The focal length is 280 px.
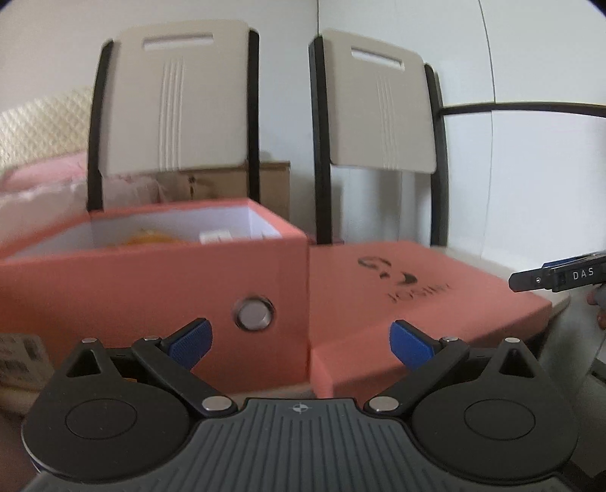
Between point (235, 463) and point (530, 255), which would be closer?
point (235, 463)

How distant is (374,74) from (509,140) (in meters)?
0.33

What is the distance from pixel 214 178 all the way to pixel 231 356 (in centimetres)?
84.1

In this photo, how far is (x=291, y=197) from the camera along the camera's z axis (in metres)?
1.46

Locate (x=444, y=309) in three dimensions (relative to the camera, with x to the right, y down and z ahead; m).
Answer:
(0.143, 0.055, 0.251)

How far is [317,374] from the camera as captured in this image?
0.18 metres

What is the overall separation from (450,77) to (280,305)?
0.73m

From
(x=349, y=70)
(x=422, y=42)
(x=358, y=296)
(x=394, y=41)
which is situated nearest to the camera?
(x=358, y=296)

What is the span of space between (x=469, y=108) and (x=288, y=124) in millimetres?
999

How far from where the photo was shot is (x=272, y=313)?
0.590 ft

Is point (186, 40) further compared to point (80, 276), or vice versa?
point (186, 40)

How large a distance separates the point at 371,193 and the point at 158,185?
0.78 meters

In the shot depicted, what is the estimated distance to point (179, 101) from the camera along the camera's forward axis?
1.459 ft

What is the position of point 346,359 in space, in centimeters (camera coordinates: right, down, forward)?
(3.2, 7.2, 18.5)

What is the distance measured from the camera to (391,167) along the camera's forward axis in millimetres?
582

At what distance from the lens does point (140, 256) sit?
0.490 ft

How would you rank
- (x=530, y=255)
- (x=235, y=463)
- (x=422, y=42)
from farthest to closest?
1. (x=422, y=42)
2. (x=530, y=255)
3. (x=235, y=463)

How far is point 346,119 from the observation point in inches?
20.97

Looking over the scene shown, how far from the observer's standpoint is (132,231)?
0.43 metres

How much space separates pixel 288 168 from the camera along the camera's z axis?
989 mm

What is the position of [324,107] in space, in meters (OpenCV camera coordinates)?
(0.049, -0.293, 0.510)

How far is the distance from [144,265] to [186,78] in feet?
1.52

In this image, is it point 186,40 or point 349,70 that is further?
point 349,70
